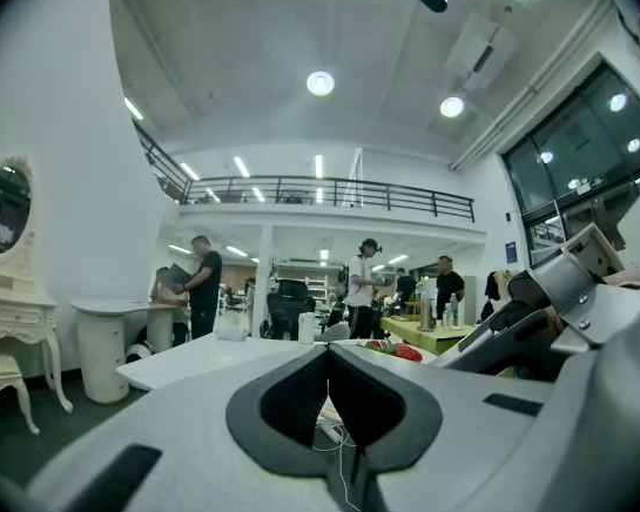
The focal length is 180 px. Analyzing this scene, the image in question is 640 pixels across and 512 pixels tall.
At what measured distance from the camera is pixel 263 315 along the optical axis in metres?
3.310

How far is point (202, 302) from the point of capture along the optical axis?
1.671 meters

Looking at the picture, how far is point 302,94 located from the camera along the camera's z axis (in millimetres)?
3810

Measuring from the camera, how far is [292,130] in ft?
14.700

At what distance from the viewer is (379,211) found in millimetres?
3819

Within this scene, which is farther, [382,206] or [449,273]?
[382,206]

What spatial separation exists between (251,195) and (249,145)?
5.864ft

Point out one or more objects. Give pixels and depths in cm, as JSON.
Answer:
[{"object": "desk", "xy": [210, 354], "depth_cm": 66.0}]

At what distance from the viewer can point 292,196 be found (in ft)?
13.889

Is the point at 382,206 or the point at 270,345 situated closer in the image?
the point at 270,345

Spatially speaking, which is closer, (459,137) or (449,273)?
(449,273)

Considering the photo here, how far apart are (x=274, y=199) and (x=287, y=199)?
37.0cm

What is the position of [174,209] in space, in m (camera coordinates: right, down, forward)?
(-3.837, -1.228, 3.846)

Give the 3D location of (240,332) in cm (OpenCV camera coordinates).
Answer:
(-46.6, 44.9, 93.7)

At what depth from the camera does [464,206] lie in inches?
167.12

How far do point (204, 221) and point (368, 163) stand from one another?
4.572m

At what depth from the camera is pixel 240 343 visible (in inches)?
34.51

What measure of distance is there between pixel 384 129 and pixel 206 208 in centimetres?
545.5
